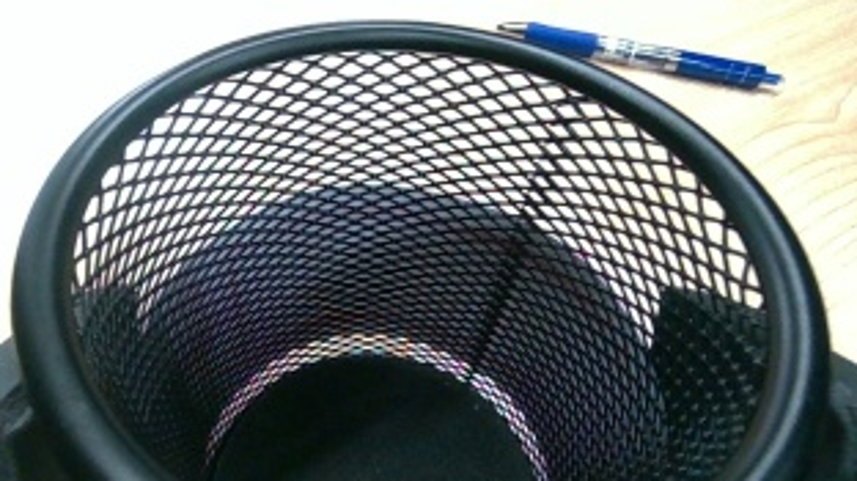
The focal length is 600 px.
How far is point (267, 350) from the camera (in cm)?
14.1
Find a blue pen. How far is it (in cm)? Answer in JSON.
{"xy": [751, 75], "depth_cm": 30.7}
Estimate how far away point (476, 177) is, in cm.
11.5
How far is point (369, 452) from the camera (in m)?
0.137
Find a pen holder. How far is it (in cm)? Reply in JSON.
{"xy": [418, 322], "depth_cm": 14.5}
